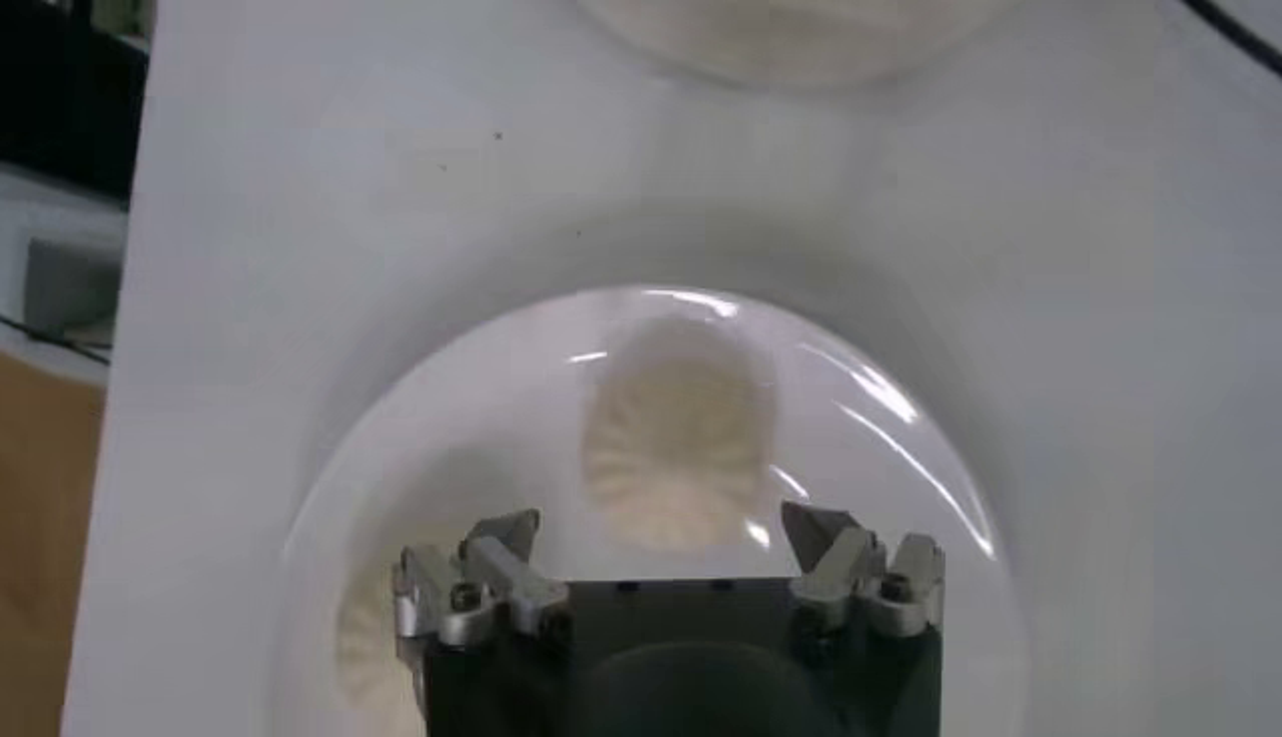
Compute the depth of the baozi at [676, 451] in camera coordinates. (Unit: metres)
From where the picture was taken, the baozi at [676, 451] is about 0.286 m away.
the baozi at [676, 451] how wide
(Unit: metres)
The real width of the baozi at [676, 451] is roughly 0.083 m.
